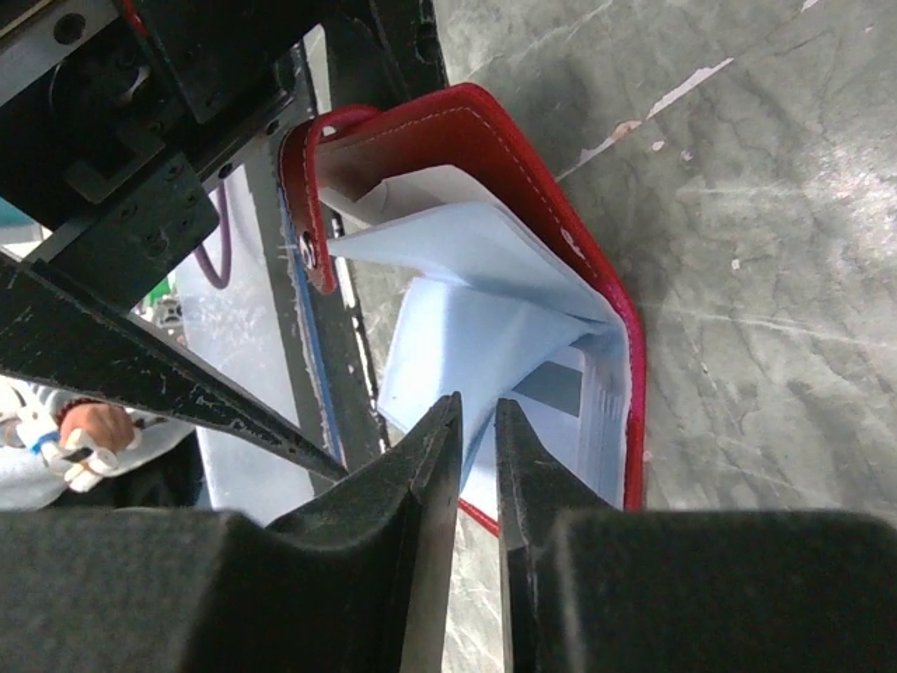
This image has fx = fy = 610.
- the red card holder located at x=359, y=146 lateral side vs the fingertips: left
- fingertip plane to the red card holder: 4.8 cm
